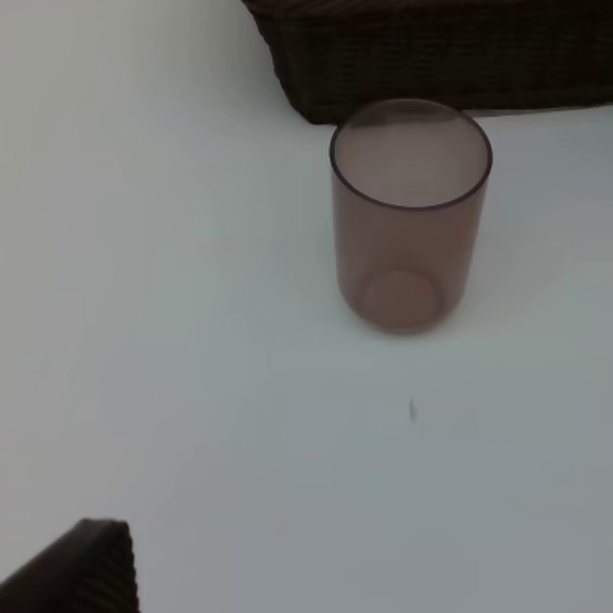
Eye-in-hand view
Guess the length of the cup. I need it in cm.
10.6
What's the depth of the dark basket in this frame in cm?
47.4
For a two-finger grasp, how wide is the cup in cm?
6.1
